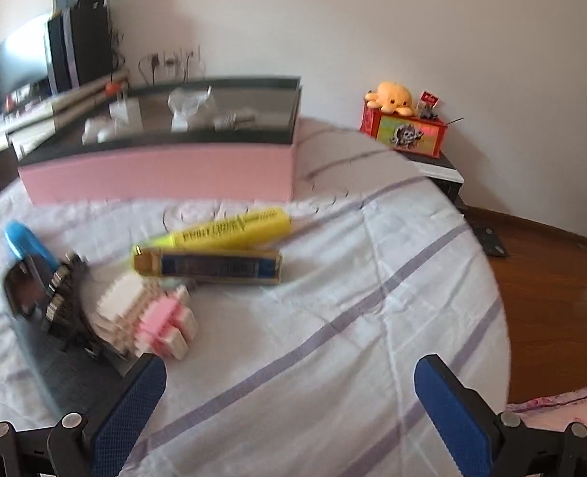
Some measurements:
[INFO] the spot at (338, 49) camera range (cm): 109.6
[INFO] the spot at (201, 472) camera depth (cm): 8.5
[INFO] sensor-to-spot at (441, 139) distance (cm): 110.2
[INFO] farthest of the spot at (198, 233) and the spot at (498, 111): spot at (498, 111)
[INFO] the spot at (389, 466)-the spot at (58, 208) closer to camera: spot at (389, 466)
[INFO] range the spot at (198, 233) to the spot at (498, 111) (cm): 162.3
